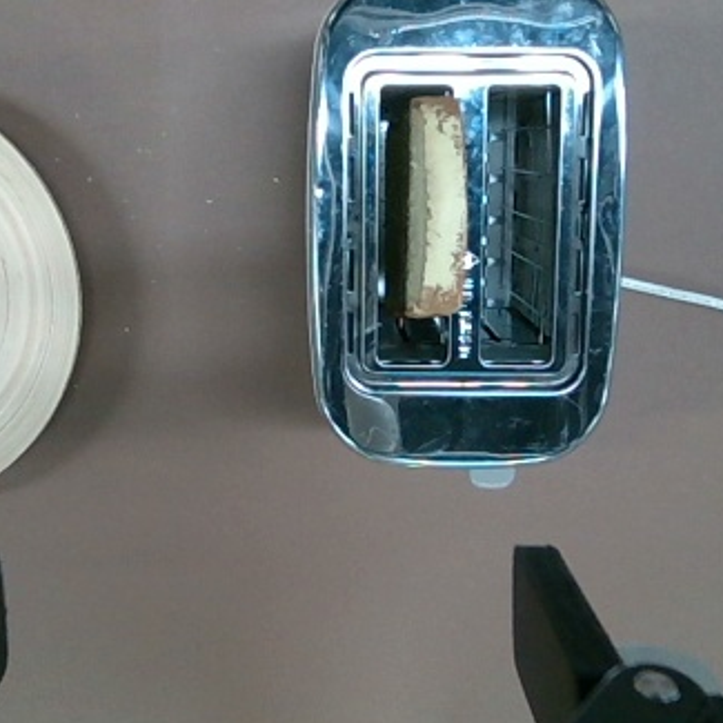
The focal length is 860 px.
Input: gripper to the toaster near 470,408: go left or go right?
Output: right
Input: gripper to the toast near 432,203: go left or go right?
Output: right
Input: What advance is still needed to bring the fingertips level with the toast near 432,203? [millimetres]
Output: 260 mm
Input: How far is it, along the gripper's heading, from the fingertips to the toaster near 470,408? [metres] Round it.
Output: 0.27 m
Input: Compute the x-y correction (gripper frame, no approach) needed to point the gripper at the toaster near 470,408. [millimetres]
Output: right 91 mm and down 52 mm
